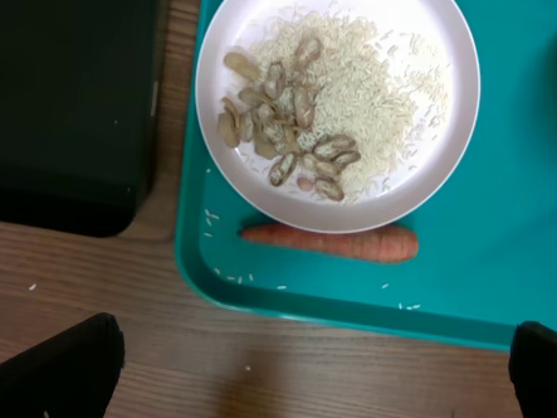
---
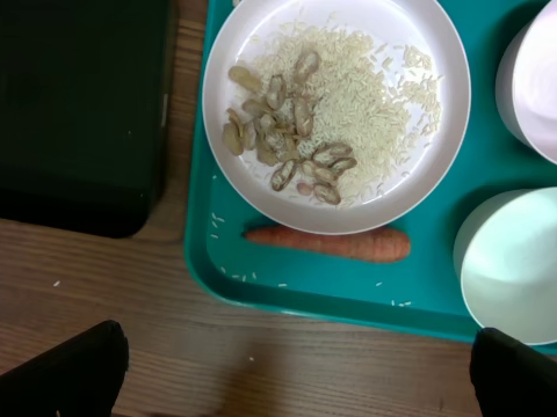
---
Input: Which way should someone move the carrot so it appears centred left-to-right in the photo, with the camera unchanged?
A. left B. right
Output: A
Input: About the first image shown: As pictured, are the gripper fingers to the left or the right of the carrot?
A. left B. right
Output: A
